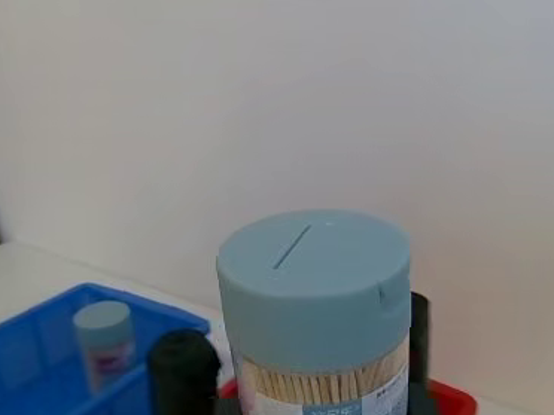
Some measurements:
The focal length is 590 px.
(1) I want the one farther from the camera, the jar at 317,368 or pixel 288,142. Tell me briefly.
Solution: Depth comparison of the jar at 317,368 and pixel 288,142: the farther is pixel 288,142.
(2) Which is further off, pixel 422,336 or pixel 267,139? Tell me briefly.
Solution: As for pixel 422,336 and pixel 267,139, the farther away is pixel 267,139.
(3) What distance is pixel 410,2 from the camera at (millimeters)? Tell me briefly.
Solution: The range from the camera to pixel 410,2 is 454 millimetres.
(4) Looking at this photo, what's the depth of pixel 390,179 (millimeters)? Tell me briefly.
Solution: The range from the camera to pixel 390,179 is 511 millimetres.
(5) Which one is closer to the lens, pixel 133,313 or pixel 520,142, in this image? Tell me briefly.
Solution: Of pixel 133,313 and pixel 520,142, the lower depth value goes to pixel 520,142.
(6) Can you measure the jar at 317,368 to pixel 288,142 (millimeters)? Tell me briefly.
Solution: Measured in 3D, the distance from the jar at 317,368 to pixel 288,142 is 450 millimetres.
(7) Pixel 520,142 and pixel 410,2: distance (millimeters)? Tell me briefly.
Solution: From pixel 520,142 to pixel 410,2 it is 137 millimetres.
